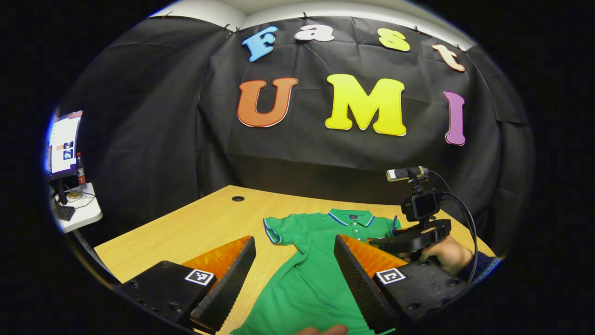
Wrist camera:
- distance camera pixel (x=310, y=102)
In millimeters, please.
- Around 561 mm.
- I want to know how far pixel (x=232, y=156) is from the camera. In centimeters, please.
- It's about 67.3 cm away.
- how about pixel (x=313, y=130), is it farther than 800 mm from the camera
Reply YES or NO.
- NO
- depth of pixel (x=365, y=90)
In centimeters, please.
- Its depth is about 50.0 cm.
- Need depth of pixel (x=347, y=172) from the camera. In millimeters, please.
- Roughly 594 mm.
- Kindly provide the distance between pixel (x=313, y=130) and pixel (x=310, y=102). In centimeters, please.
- About 14.2 cm, straight-line.
